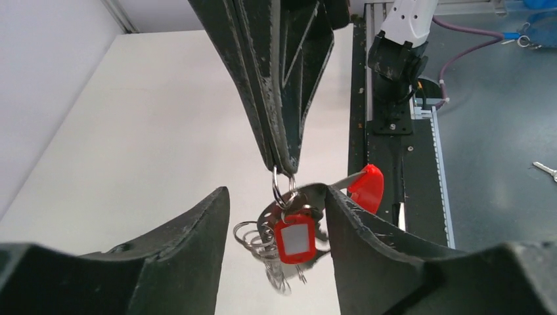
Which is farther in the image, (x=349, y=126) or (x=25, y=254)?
(x=349, y=126)

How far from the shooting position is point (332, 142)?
55.4 cm

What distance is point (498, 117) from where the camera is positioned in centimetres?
51.7

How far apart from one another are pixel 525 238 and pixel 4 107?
0.99 m

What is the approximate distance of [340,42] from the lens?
68.8cm

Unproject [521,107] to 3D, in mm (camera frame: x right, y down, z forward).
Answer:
(447, -94, 518)

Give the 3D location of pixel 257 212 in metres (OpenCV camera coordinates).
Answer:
(-0.040, 0.096, 0.507)

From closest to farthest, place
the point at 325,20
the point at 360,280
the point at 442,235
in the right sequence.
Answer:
the point at 360,280
the point at 325,20
the point at 442,235

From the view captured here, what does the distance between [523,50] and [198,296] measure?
2.537ft

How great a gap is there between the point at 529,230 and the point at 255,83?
0.51 m

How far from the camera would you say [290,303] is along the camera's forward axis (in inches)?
16.81

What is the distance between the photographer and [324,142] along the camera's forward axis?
1.827 ft

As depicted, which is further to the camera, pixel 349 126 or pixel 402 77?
pixel 349 126

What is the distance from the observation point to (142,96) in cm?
71.1

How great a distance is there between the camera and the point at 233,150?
58.1 centimetres

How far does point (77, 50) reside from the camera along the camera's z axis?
0.74 m

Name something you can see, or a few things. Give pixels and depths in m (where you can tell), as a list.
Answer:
- keyring (368,188)
- table (152,118): 0.667 m
- key tag (293,238): 0.142 m

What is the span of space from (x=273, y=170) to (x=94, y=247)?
551 millimetres
